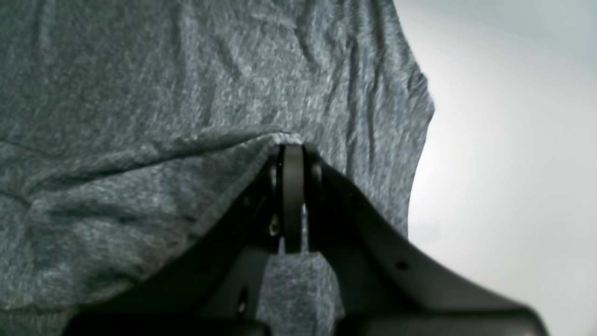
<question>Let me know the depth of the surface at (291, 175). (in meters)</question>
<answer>About 0.094 m</answer>
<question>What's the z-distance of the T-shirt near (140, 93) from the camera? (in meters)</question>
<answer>About 0.166 m</answer>
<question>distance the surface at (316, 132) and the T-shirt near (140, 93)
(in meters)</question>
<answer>About 0.120 m</answer>
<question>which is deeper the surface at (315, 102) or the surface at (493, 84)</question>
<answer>The surface at (493, 84)</answer>
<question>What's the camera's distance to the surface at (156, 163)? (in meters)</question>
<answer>About 0.157 m</answer>
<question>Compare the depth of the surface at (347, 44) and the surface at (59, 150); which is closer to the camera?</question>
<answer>The surface at (59, 150)</answer>
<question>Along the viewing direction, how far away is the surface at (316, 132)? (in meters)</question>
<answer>About 0.179 m</answer>
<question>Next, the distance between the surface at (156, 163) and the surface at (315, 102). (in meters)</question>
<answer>About 0.112 m</answer>
